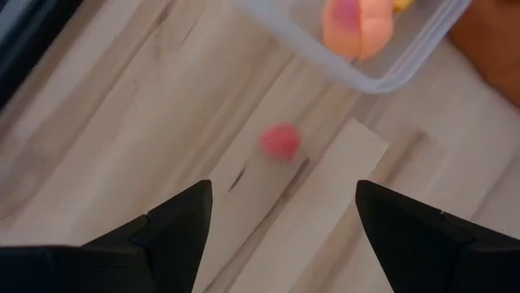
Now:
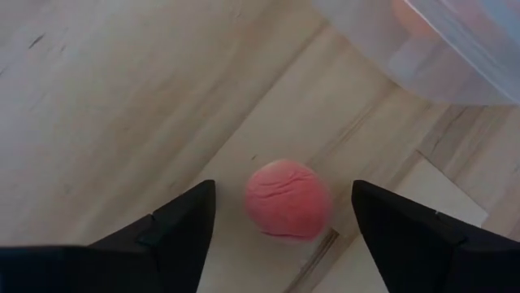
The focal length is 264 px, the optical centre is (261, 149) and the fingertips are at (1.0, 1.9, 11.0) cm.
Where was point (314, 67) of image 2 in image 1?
[290, 78]
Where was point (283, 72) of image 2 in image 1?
[276, 83]
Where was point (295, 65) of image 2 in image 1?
[281, 78]
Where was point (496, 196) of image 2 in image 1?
[393, 133]
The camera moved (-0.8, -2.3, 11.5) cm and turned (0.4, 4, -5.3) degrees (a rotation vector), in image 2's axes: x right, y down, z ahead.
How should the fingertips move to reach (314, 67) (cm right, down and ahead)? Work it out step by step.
Same point in image 1: (290, 78)
Lens distortion: small
Without the rotation = (290, 78) rotated by (-0.4, -4, 5.3) degrees = (278, 83)
Shift in x = 278 - 314 = -36 px
Pixels from centre = 278 - 261 = 17 px
Depth = (focal length · move right - pixels from centre · move ahead) / shift = (264 · (-0.8) - 17 · 11.5) / (-36) = (-211.2 - 195.5) / (-36) = -406.7 / (-36) = 11.3 cm
Right of the camera = (x - centre x) · depth / focal length = (314 - 261) · 11.3 / 264 = 2.3 cm
Down from the camera = (y - centre y) · depth / focal length = (67 - 149) · 11.3 / 264 = -3.5 cm
Offset = (right, down, depth) - fingertips = (2.3, -3.5, 11.3) - (1.0, 1.9, 11.0) = (1.3, -5.4, 0.3) cm
Between the fingers? no
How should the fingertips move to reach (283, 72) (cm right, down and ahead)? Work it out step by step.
Same point in image 1: (276, 83)
Lens distortion: small
Without the rotation = (276, 83) rotated by (-0.4, -4, 5.3) degrees = (263, 86)
Shift in x = 263 - 283 = -20 px
Pixels from centre = 263 - 261 = 2 px
Depth = (focal length · move right - pixels from centre · move ahead) / shift = (264 · (-0.8) - 2 · 11.5) / (-20) = (-211.2 - 23) / (-20) = -234.2 / (-20) = 11.7 cm
Right of the camera = (x - centre x) · depth / focal length = (283 - 261) · 11.7 / 264 = 1.0 cm
Down from the camera = (y - centre y) · depth / focal length = (72 - 149) · 11.7 / 264 = -3.4 cm
Offset = (right, down, depth) - fingertips = (1.0, -3.4, 11.7) - (1.0, 1.9, 11.0) = (0.0, -5.3, 0.7) cm
Between the fingers? no
